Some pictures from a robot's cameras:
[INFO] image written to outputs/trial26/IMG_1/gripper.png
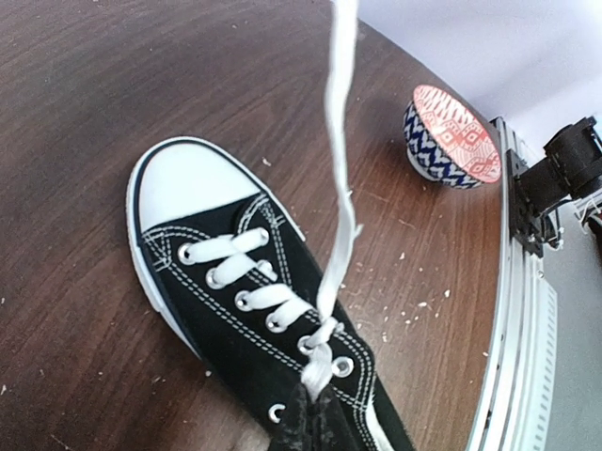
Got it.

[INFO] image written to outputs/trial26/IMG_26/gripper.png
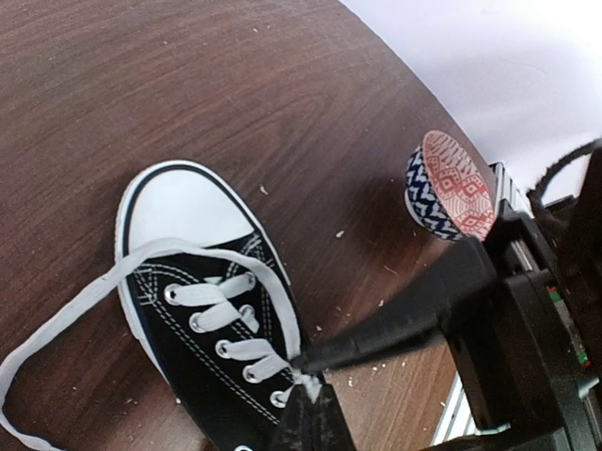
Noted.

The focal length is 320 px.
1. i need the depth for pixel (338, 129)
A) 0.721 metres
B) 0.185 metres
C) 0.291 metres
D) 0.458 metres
C
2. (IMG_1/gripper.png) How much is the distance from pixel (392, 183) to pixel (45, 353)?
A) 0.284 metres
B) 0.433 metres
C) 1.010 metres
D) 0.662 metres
A
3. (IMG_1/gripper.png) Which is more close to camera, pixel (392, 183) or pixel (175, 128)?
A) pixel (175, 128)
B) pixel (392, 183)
A
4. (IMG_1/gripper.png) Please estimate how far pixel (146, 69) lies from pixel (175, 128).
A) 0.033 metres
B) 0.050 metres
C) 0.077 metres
C
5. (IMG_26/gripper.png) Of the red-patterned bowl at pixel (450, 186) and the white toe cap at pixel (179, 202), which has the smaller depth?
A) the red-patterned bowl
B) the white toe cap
B
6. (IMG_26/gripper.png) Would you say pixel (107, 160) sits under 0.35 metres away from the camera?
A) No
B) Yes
B
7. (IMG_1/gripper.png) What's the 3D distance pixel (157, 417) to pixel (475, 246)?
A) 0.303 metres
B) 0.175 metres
A
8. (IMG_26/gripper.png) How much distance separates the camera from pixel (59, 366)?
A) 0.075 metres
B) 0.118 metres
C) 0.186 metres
B
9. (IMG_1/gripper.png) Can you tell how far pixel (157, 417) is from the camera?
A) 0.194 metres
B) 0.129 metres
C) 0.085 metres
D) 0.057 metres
B
